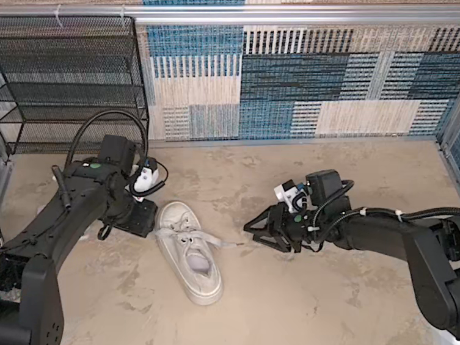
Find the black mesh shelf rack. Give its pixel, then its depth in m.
(52, 85), 1.119 m
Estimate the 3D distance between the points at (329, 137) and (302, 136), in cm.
7.7
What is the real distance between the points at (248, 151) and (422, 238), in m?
0.687
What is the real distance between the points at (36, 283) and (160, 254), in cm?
52.0
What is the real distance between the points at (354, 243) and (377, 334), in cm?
25.7
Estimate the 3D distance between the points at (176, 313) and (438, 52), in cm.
83.2
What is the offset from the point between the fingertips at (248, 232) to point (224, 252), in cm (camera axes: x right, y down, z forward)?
-5.0, 4.8, 3.9
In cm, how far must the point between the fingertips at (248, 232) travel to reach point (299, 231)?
12.6
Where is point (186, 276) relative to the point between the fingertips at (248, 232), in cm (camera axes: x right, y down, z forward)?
-13.1, 8.3, -5.6
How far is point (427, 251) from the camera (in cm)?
57.3
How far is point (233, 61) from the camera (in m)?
1.083
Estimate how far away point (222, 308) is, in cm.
94.5
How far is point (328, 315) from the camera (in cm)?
92.6
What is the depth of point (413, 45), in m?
1.056
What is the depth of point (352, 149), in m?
1.216
